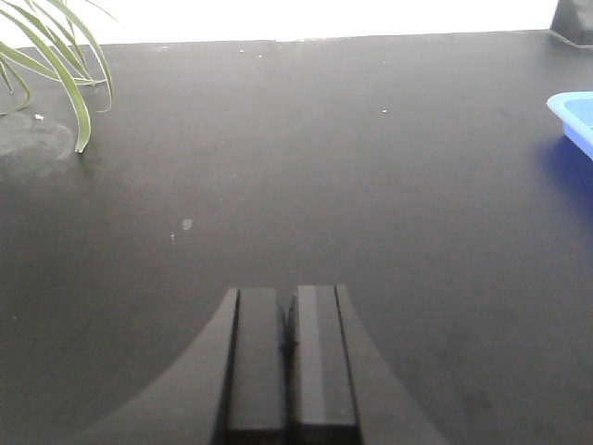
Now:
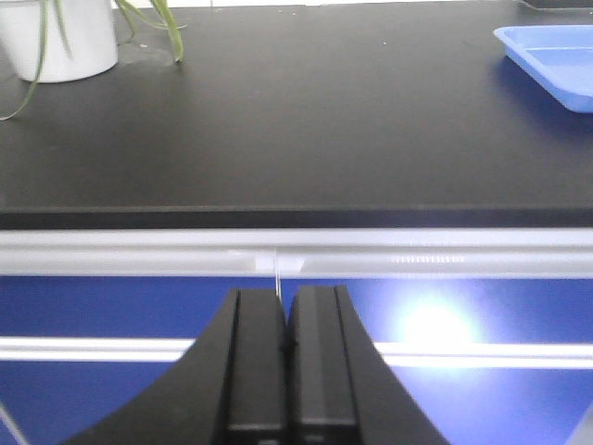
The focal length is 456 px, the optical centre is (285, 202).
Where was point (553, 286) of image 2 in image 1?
out of view
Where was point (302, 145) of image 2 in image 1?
hidden
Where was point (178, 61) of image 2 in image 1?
[81, 152]
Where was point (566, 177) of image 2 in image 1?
out of view
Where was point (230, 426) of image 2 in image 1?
on the gripper
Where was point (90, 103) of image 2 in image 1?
out of view
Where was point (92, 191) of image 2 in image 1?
out of view
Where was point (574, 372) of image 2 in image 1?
out of view
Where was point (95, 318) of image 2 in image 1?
out of view
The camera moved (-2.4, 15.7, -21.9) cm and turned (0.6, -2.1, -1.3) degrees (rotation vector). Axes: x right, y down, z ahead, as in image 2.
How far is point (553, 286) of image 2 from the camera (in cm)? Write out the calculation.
Same point in image 1: out of view, so can't triangulate
Depth ~ 45.7 cm
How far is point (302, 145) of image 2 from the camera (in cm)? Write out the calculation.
Same point in image 1: hidden, so can't triangulate
Depth ~ 46.0 cm
